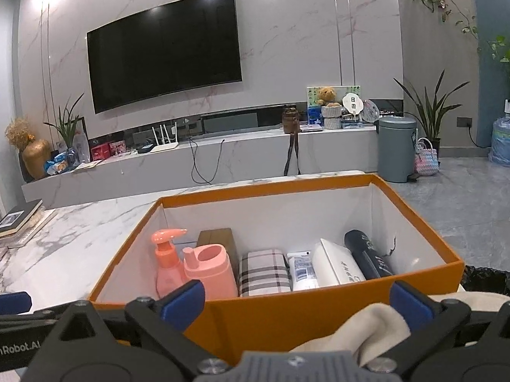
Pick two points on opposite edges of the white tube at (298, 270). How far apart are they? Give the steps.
Real size ≈ 3.0 cm
Edges: (290, 272), (313, 269)
Size in pixels = √((313 - 290)² + (272 - 269)²) = 23 px
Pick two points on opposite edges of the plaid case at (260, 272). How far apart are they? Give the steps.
Real size ≈ 6.1 cm
Edges: (240, 275), (288, 268)
Size in pixels = √((288 - 240)² + (275 - 268)²) = 49 px
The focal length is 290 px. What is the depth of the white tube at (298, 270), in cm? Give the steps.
Distance from the camera = focal length × real size / size in pixels = 290 × 3.0 / 23 = 37.8 cm
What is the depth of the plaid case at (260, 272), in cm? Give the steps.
Distance from the camera = focal length × real size / size in pixels = 290 × 6.1 / 49 = 36.1 cm
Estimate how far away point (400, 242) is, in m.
0.298
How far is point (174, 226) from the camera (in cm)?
36.3
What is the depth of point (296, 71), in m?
1.793
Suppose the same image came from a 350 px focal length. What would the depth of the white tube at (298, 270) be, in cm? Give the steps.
Distance from the camera = focal length × real size / size in pixels = 350 × 3.0 / 23 = 45.7 cm
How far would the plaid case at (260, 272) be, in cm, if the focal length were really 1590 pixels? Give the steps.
Distance from the camera = focal length × real size / size in pixels = 1590 × 6.1 / 49 = 197.9 cm
